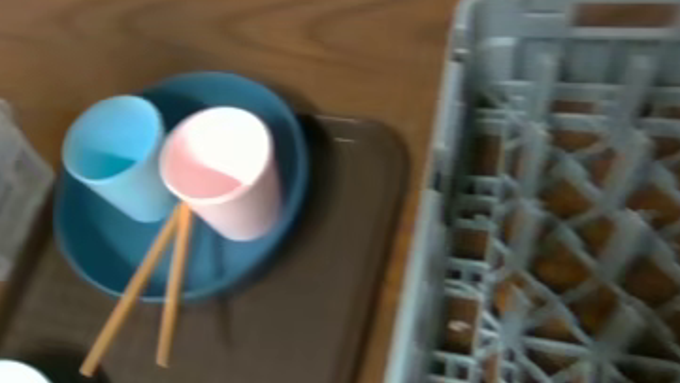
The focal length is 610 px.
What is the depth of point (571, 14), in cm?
40.2
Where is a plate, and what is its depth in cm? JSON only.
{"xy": [102, 238], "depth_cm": 50.5}
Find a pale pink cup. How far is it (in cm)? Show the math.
Location: (219, 157)
Opposite edges: (183, 123), (277, 217)
Span in pixels = sqrt((277 - 183)^2 + (217 - 123)^2) = 133 px
Real span ≈ 9.5 cm
Distance = focal length * real span / span in pixels = 610 * 9.5 / 133 = 43.6 cm
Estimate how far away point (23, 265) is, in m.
0.520
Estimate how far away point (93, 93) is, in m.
0.605
